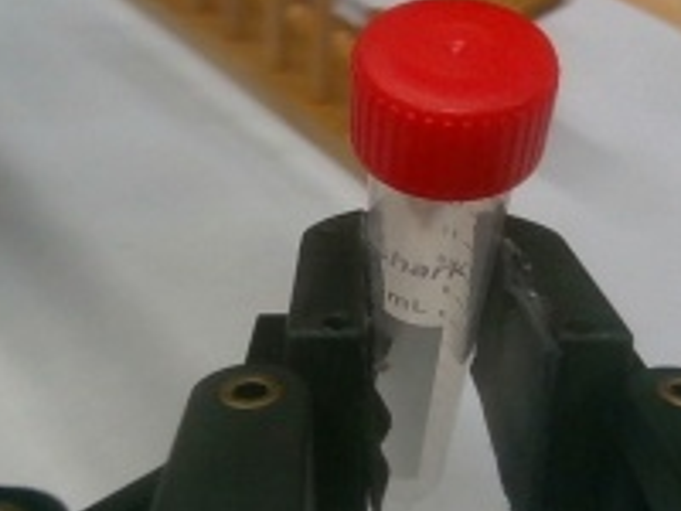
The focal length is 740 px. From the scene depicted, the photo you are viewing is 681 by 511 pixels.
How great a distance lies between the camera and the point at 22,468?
22.3cm

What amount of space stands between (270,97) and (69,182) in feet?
0.31

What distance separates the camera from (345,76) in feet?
1.09

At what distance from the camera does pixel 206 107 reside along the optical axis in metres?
0.34

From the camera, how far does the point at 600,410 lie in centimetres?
7.5

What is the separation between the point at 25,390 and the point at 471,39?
0.22 meters

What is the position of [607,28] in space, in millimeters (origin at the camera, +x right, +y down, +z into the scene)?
(149, -127, 407)

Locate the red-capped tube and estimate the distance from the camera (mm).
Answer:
(434, 291), 78 mm

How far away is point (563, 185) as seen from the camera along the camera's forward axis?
321mm

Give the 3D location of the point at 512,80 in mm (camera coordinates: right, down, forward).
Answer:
(13, -14, 56)

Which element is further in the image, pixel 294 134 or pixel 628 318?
pixel 294 134

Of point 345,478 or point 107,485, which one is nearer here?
point 345,478

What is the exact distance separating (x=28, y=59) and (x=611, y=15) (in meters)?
0.32

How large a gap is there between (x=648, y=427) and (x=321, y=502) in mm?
34

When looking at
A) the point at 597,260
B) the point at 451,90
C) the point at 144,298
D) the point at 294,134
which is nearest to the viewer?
the point at 451,90

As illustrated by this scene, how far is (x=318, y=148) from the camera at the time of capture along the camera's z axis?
0.33m

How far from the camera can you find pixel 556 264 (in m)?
0.09

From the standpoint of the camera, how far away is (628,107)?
1.184ft
